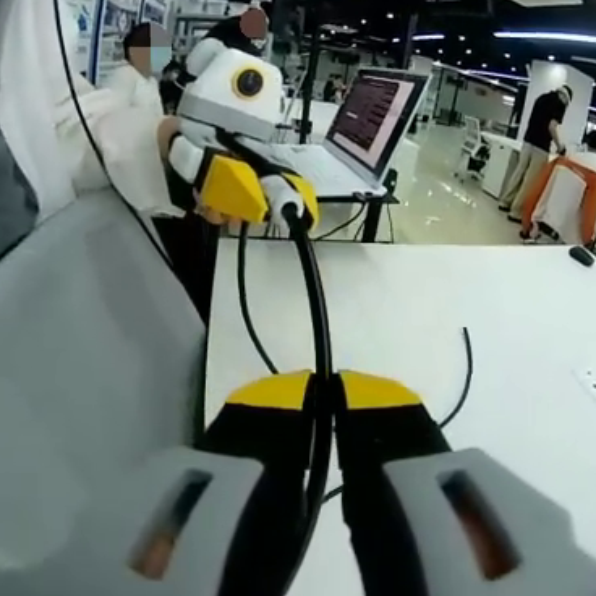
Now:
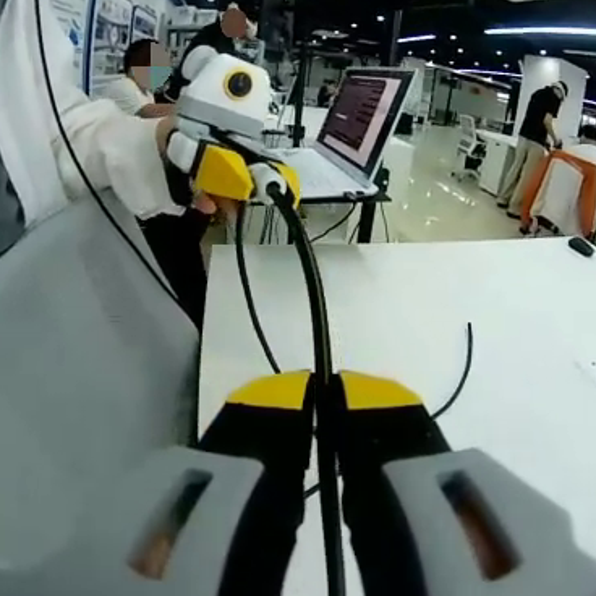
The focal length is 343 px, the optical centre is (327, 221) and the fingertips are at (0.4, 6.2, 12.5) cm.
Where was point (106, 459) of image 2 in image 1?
[114, 455]
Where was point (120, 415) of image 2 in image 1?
[129, 411]
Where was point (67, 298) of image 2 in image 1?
[76, 294]
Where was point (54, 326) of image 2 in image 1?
[64, 322]
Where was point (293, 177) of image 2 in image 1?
[310, 191]
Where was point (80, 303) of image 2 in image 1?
[90, 298]
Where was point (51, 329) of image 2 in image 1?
[60, 325]
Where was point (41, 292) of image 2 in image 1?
[51, 287]
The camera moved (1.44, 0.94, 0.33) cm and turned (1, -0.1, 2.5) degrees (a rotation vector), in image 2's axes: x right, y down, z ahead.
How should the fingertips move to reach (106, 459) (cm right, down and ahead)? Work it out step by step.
In image 1: (114, 455)
Lens distortion: too large to triangulate
Depth: about 19.2 cm
Right of the camera: about -18.8 cm
Down from the camera: about 20.3 cm
Offset = (right, down, depth) - fingertips = (-18.8, 20.3, 19.2) - (0.4, 6.2, 12.5) = (-19.2, 14.1, 6.7) cm
Is that point where the fingertips would close? no
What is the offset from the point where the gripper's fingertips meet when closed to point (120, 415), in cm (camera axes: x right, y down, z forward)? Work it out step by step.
In image 1: (129, 411)
Lens distortion: too large to triangulate
Depth: about 24.0 cm
Right of the camera: about -19.4 cm
Down from the camera: about 18.2 cm
Offset = (right, down, depth) - fingertips = (-19.4, 18.2, 24.0) - (0.4, 6.2, 12.5) = (-19.8, 12.0, 11.5) cm
Is that point where the fingertips would close? no
